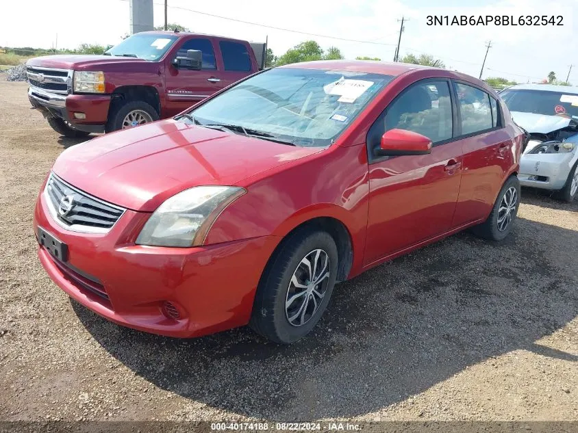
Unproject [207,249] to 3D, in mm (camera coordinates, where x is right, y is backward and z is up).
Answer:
(-389, -2272, -157)

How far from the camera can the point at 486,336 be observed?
3.15m

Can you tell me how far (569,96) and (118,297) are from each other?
314 inches

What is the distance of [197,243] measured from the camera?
2.27m

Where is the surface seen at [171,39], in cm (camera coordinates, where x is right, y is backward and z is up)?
(-196, -793, 297)

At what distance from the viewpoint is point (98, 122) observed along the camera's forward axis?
6.92 m

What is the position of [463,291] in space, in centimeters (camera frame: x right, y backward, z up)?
(139, -377, -60)

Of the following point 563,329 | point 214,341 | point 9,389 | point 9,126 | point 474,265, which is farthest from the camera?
point 9,126

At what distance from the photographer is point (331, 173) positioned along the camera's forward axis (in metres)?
2.79

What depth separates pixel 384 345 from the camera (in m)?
2.93

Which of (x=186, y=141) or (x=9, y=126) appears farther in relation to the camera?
(x=9, y=126)

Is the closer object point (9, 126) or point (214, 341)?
point (214, 341)

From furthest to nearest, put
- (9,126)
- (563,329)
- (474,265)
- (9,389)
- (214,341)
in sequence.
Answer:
(9,126), (474,265), (563,329), (214,341), (9,389)

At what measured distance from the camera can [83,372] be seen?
247cm

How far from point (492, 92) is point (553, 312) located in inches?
86.0

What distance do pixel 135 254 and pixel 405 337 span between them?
5.84ft

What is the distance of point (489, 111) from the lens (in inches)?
176

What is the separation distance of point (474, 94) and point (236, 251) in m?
3.01

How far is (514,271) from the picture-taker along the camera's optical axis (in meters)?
4.26

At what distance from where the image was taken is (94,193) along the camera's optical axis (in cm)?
248

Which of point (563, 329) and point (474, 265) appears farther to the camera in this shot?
point (474, 265)

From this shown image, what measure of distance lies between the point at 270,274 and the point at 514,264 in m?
2.88

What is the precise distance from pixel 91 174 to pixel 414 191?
7.03 ft
